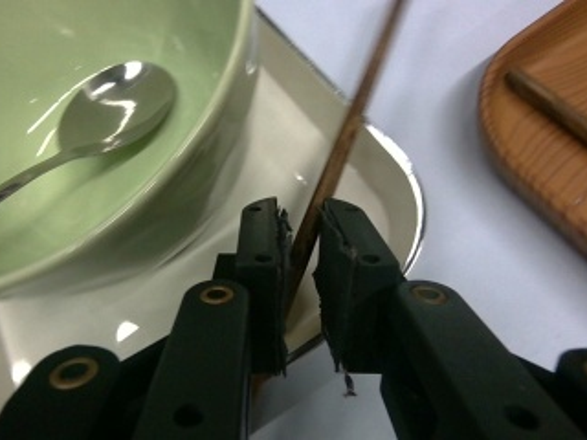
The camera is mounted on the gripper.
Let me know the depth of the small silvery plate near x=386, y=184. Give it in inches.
about 4.9 inches
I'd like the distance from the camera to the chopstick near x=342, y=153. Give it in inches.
about 5.2 inches
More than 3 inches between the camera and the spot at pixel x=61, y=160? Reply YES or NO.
YES
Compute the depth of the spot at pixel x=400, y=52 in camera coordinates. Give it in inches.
about 6.0 inches
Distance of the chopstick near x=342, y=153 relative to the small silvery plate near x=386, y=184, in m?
about 0.019 metres
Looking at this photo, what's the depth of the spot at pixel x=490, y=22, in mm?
about 150 millimetres
